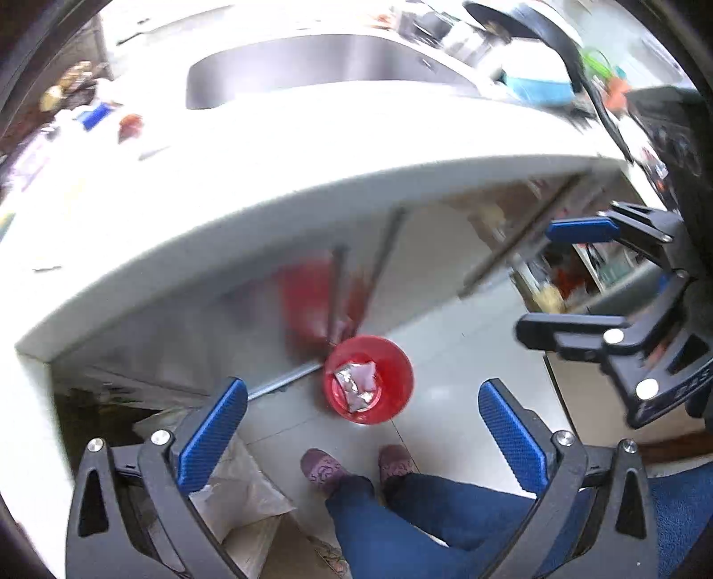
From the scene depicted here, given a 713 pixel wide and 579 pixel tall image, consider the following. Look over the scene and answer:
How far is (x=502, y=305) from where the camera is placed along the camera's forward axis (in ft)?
3.448

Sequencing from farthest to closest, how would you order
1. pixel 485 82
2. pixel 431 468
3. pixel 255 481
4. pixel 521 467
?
pixel 431 468
pixel 255 481
pixel 485 82
pixel 521 467

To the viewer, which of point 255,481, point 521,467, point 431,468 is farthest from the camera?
point 431,468

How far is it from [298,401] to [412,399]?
36.7 cm

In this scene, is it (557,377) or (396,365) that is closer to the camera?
(396,365)

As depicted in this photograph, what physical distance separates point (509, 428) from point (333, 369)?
655 millimetres

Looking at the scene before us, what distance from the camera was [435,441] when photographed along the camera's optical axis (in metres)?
0.800

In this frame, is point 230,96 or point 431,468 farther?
point 431,468

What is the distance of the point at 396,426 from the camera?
80.3cm

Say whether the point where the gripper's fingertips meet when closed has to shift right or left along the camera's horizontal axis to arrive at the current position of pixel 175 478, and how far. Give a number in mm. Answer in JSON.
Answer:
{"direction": "left", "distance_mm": 50}

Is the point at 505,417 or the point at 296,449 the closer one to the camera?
the point at 505,417

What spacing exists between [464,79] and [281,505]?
947 millimetres

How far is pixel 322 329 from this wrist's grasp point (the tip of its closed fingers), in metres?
0.316

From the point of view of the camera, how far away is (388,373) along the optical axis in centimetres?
72.1

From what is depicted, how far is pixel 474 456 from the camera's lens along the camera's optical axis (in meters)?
0.789

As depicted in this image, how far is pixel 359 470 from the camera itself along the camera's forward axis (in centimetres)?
72.8

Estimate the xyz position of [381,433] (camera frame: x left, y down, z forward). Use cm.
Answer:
(-6.9, 42.8, 78.8)

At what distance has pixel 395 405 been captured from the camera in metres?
0.655

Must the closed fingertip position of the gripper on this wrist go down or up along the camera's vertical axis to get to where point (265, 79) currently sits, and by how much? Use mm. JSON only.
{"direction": "up", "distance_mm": 452}

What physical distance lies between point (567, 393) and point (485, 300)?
0.598 m

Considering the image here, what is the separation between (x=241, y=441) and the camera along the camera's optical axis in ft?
2.170

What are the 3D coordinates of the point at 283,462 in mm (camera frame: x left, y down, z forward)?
(228, 496, 693)

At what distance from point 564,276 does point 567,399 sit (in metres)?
0.551

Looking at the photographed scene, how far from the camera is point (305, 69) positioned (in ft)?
1.286

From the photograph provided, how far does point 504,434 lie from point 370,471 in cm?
81.6

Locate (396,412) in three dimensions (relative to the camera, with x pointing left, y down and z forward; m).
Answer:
(-0.091, 0.280, 0.629)

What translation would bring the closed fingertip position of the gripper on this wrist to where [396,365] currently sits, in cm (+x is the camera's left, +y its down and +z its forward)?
(-9.5, 13.8, 54.8)
